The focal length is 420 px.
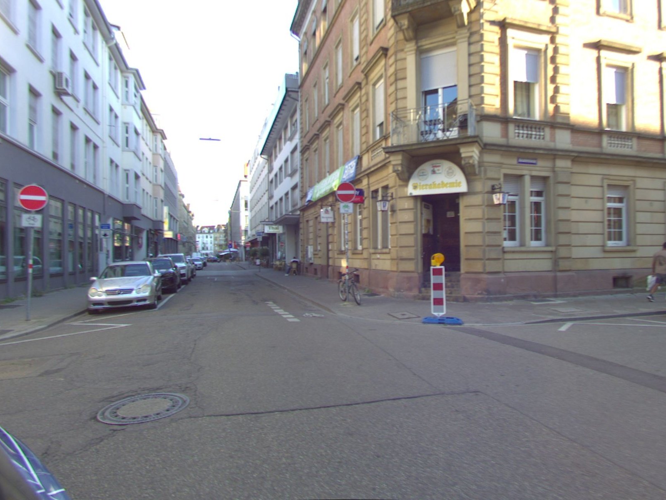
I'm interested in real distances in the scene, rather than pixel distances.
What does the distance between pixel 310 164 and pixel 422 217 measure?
13979mm

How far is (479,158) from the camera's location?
1186cm

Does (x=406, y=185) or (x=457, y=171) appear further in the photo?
(x=406, y=185)

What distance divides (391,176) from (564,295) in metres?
6.44

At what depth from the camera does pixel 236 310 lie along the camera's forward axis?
12.0 metres

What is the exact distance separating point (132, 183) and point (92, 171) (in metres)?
7.86

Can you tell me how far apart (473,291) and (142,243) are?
3585 centimetres

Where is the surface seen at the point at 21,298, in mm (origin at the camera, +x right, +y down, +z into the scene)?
(-10562, 1595, 14606)

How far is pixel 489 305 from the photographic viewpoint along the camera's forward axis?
11385mm

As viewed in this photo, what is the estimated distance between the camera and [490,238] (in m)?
11.8

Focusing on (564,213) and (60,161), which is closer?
(564,213)

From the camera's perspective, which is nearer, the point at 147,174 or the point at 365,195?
the point at 365,195

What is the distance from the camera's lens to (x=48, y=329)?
9.58m

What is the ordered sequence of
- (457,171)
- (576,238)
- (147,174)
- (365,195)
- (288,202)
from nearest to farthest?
(457,171) → (576,238) → (365,195) → (288,202) → (147,174)

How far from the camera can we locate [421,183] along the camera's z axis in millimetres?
12481

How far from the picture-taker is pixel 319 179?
23.5 m

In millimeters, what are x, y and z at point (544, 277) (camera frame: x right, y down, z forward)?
(6434, 804, 12331)

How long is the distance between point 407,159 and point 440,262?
12.2 ft

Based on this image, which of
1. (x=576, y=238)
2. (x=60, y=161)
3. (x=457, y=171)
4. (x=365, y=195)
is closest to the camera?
(x=457, y=171)

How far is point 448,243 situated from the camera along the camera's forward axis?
551 inches

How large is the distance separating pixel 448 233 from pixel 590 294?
188 inches

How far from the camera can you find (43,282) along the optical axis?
1668cm

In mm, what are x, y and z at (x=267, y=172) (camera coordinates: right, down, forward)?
(-7248, -8444, 46897)
